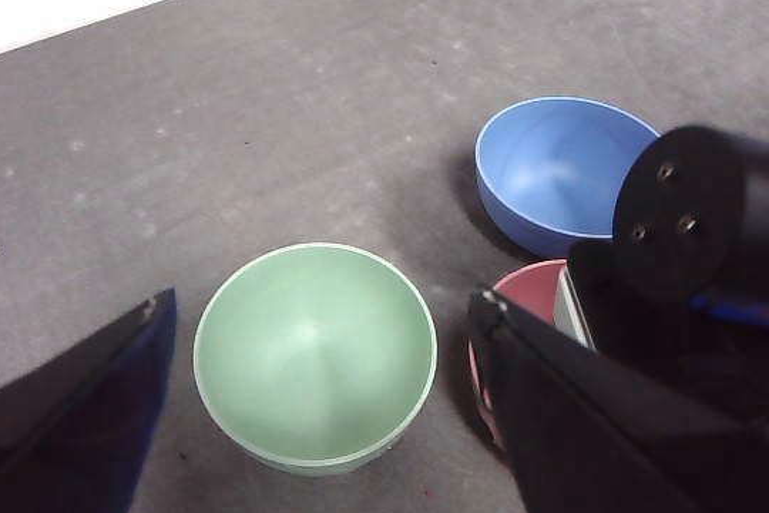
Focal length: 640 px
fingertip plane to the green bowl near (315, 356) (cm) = 27
